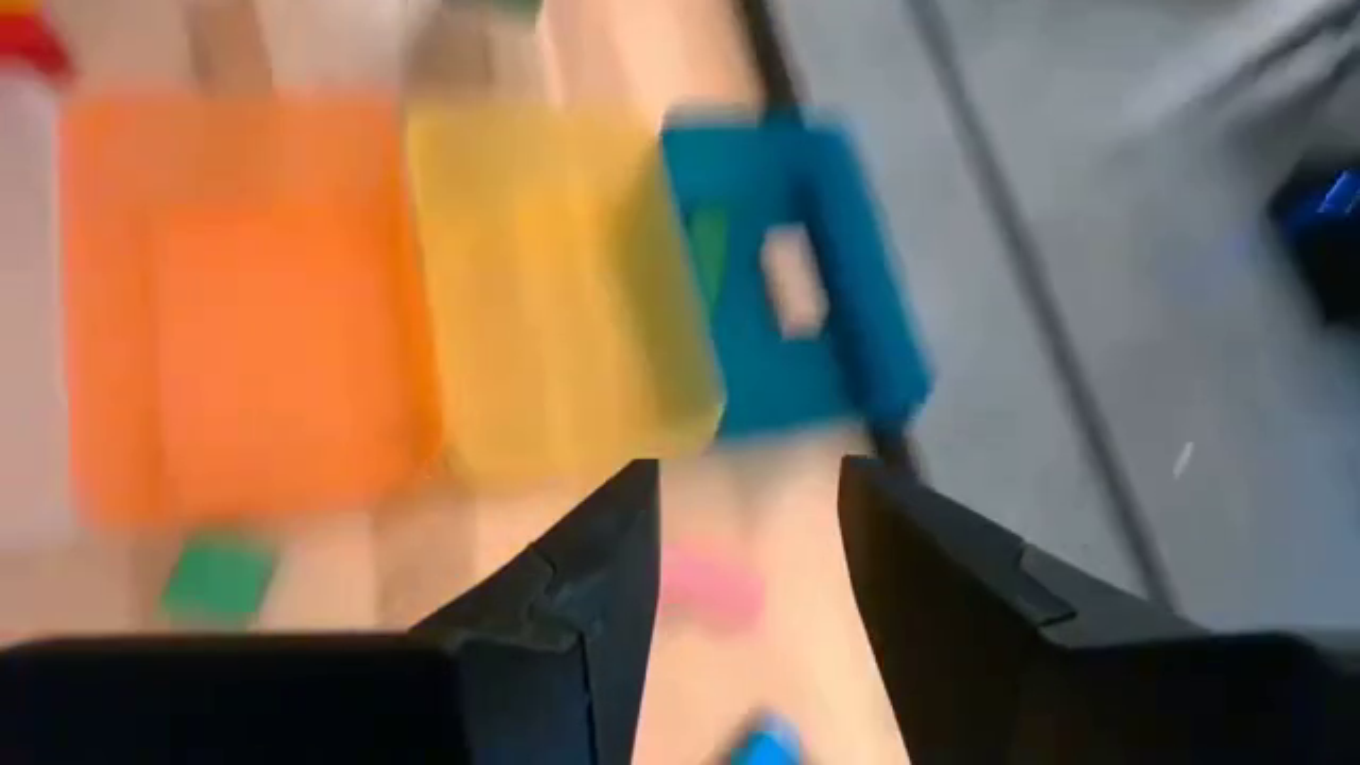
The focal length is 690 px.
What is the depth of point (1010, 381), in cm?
164.2
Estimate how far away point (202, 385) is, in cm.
31.9
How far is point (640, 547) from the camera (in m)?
0.083
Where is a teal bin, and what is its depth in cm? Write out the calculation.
Position in the image: (753, 379)
Edges: (767, 118), (827, 420)
Apparent span = sqrt((827 - 767)^2 + (420 - 118)^2) = 308 px
Physical span: about 18.7 cm
Depth = focal length * physical span / apparent span = 690 * 18.7 / 308 = 41.9 cm
